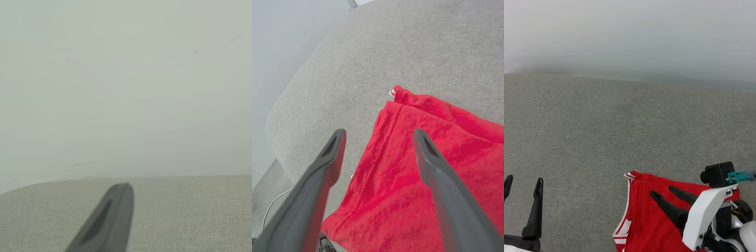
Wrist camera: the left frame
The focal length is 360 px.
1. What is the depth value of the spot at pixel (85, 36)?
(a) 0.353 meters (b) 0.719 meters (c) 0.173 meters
(b)
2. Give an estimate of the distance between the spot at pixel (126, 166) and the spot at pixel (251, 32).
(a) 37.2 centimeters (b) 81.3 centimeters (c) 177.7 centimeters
(a)
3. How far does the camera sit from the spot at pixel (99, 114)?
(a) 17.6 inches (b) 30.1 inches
(b)
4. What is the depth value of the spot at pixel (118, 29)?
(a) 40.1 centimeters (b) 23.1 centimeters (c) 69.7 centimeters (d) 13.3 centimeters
(c)
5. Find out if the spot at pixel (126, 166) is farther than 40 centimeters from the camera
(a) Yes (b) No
(a)
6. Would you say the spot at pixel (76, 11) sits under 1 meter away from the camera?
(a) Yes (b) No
(a)
